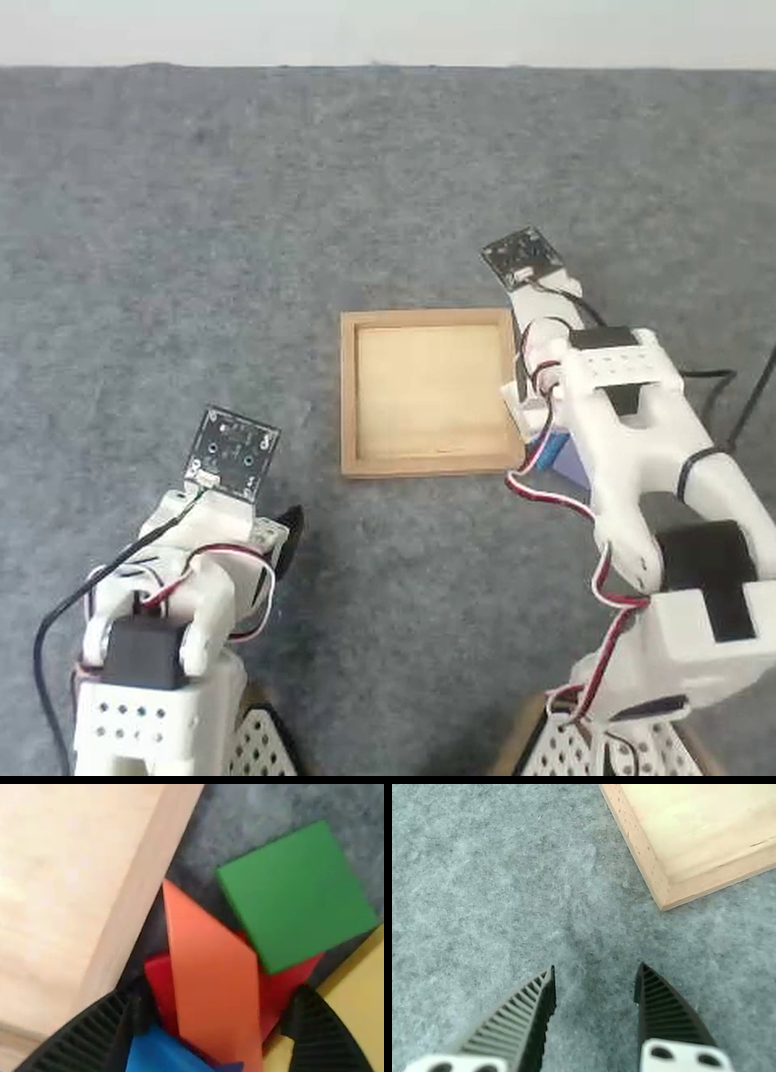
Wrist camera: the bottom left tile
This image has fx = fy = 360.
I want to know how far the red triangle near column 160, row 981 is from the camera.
11.5 cm
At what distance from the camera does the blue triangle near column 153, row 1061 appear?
11.0 cm
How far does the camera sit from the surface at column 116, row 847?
11.1 cm
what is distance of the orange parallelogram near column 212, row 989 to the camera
11.0 cm
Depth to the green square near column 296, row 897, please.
10.8 cm
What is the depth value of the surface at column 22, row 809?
10.6 cm
